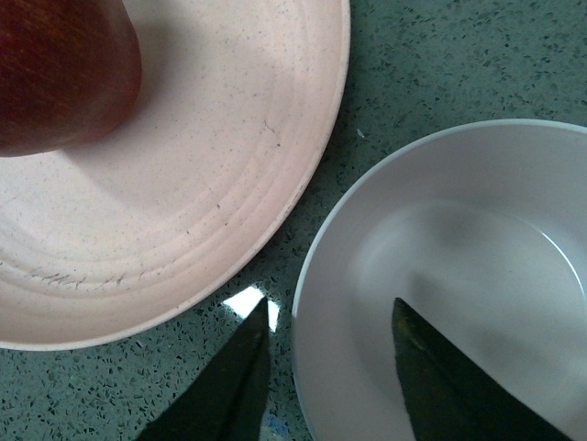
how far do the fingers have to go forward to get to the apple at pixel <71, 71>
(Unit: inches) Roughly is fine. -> 2
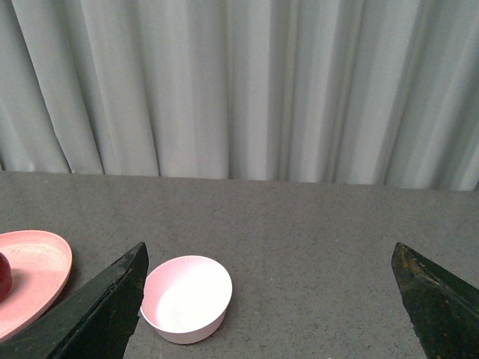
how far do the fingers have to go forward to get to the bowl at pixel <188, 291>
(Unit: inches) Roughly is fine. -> 9
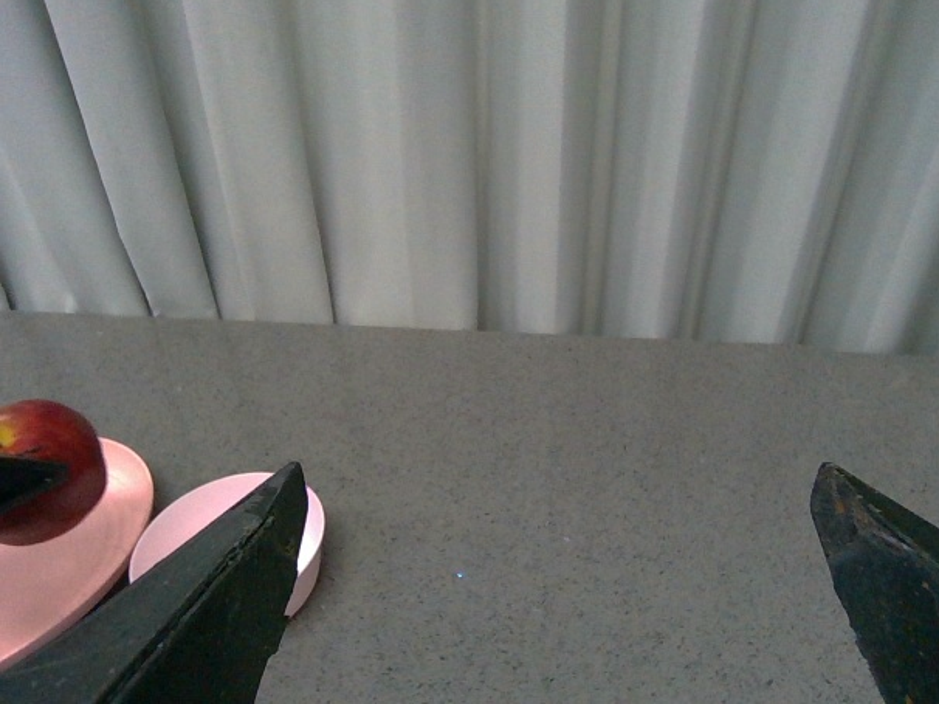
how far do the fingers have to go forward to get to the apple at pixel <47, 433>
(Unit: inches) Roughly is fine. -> 7
